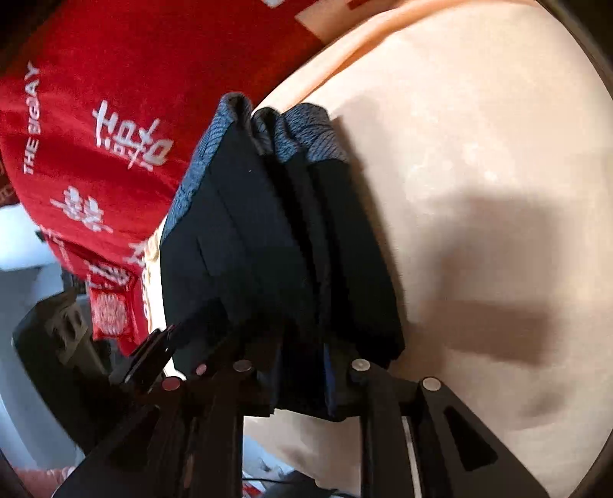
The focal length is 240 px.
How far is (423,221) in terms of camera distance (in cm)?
12.0

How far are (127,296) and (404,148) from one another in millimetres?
1705

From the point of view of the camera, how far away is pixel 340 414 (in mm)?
65

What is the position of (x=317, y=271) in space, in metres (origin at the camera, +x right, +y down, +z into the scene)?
(0.009, 0.006, 0.120)

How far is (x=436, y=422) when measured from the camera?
4.9 cm

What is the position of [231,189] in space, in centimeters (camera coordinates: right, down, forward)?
(-4.3, -4.3, 13.6)

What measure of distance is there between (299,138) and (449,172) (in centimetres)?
9.1

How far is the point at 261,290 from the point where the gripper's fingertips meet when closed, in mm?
32

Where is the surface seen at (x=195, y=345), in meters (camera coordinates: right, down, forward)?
(-0.093, 0.075, 0.184)

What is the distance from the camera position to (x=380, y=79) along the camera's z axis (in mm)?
129

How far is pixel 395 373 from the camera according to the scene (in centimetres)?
12.8

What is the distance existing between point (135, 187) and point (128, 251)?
416 mm

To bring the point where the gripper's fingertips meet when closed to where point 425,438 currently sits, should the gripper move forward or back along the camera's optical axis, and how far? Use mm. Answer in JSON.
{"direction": "back", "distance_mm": 80}

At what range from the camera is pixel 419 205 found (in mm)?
121

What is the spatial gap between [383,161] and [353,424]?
192 millimetres

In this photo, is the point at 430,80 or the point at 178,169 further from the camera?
the point at 178,169

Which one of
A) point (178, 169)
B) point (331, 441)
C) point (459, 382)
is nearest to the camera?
point (459, 382)

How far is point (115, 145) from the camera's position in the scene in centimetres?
24.4

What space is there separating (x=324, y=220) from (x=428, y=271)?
65 millimetres

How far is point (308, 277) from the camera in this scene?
0.121 meters

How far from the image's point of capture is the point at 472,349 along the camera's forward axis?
96 mm

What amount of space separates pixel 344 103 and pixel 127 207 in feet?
1.579

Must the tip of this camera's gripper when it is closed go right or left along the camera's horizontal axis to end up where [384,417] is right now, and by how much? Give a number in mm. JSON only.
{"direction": "right", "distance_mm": 23}

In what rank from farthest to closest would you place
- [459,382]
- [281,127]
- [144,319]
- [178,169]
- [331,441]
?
[144,319]
[178,169]
[331,441]
[281,127]
[459,382]

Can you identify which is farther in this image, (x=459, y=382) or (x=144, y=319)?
(x=144, y=319)

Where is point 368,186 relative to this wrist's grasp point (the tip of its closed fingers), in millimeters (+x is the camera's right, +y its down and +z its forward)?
(43, -85, 15)
